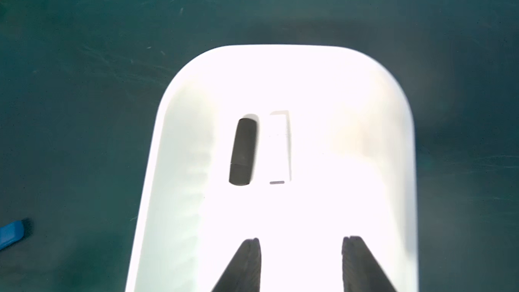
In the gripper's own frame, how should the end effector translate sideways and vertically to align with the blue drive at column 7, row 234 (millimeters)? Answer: left: 265, down: 110
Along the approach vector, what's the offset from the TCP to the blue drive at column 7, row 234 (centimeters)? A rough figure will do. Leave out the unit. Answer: 10
